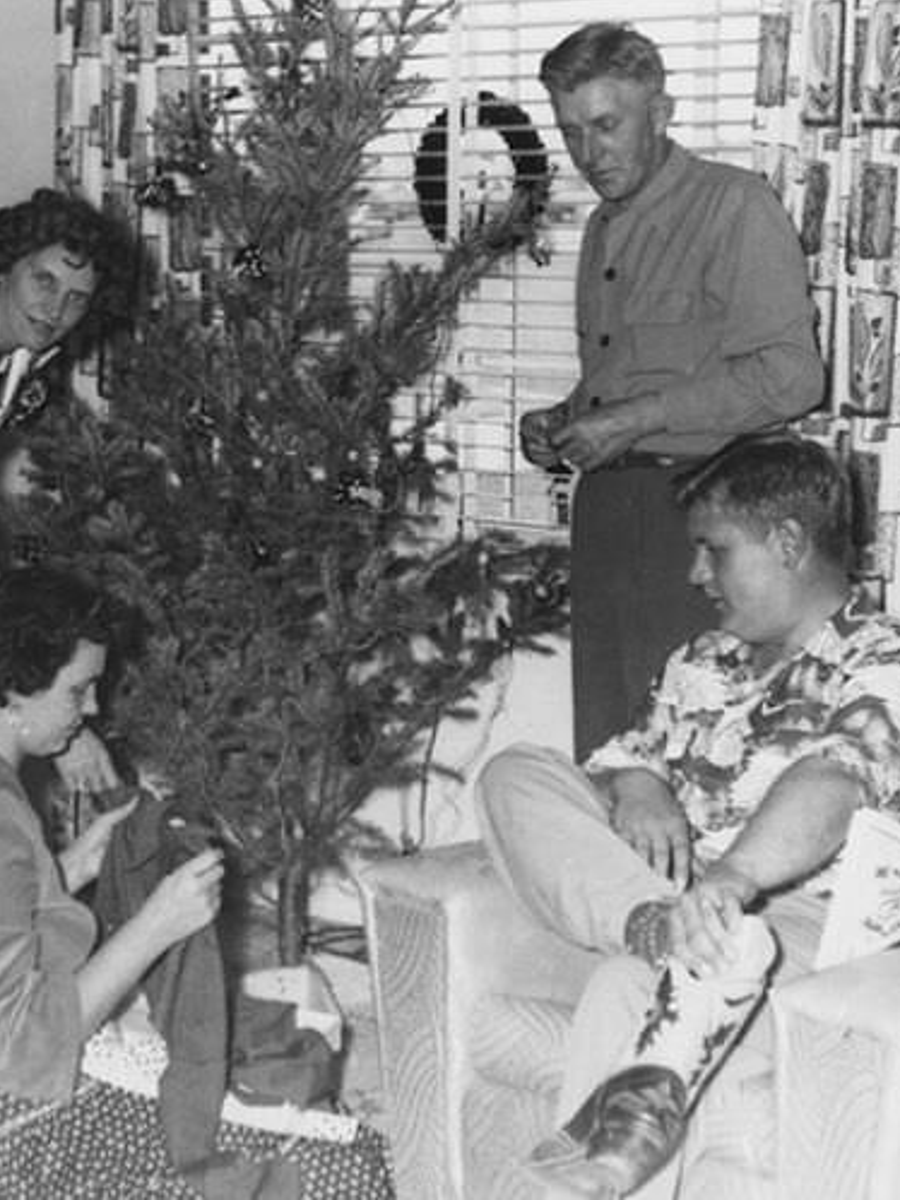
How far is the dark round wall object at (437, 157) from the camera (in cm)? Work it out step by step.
Endpoints: (412, 186), (545, 145)
True span ≈ 25.2 cm
Apparent span = √((545 - 412)² + (186 - 145)²) = 139 px
Focal length ≈ 2150 px
Depth = focal length · true span / apparent span = 2150 · 25.2 / 139 = 389.8 cm
